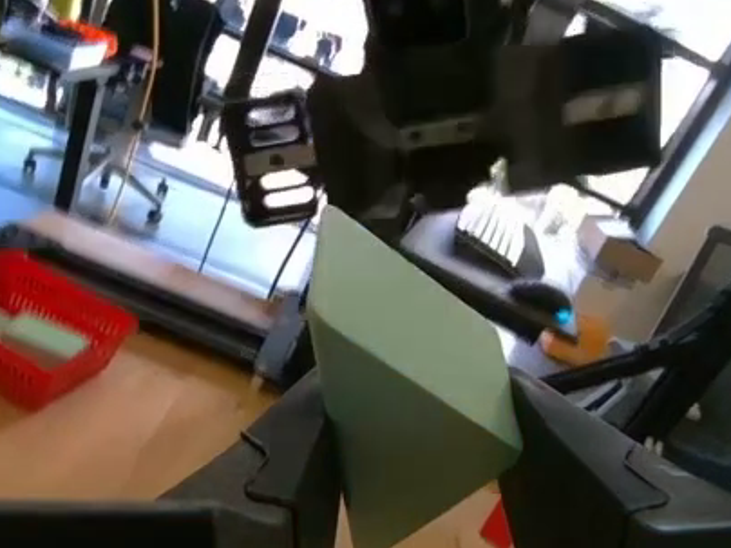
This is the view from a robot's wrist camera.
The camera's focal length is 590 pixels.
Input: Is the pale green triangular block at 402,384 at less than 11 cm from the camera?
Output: Yep.
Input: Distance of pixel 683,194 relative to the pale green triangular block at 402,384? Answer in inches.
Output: Roughly 137.5 in.
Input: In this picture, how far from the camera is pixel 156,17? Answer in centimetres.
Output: Pixel 156,17 sits about 253.1 cm away.
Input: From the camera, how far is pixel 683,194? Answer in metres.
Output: Roughly 3.111 m from the viewpoint.
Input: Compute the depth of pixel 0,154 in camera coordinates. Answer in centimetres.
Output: Looks like 293.2 cm.
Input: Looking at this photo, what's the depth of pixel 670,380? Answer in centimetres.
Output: About 62.3 cm.
